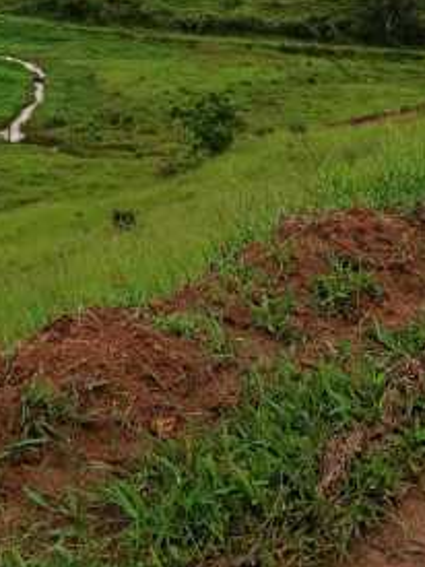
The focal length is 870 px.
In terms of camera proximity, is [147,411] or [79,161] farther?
[79,161]

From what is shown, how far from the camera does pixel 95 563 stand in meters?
3.03

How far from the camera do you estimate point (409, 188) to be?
6901 millimetres

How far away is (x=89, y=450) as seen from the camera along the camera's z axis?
369cm

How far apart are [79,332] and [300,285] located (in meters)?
1.30

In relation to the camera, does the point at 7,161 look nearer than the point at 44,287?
No

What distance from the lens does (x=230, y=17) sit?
210 ft

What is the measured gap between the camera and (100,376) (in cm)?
398

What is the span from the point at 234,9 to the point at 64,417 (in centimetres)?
6581

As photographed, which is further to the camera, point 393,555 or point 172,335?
point 172,335

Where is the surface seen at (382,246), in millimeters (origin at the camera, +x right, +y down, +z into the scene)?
(1009, -232, 5276)

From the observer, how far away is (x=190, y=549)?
3133mm

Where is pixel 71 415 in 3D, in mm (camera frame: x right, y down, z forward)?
(-608, 557, 3782)

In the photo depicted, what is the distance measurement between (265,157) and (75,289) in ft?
55.6

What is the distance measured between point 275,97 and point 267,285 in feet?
136

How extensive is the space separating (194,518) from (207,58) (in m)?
55.6

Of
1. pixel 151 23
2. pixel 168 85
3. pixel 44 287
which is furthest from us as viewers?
pixel 151 23

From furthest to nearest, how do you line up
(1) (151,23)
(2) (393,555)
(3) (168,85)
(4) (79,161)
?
(1) (151,23) → (3) (168,85) → (4) (79,161) → (2) (393,555)

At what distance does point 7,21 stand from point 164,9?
12.8 metres

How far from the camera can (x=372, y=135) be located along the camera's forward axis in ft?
57.0

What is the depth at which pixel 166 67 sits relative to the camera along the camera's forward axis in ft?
174

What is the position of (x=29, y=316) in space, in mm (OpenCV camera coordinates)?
(-1351, 238, 6421)

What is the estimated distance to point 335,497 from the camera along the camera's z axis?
3.31m
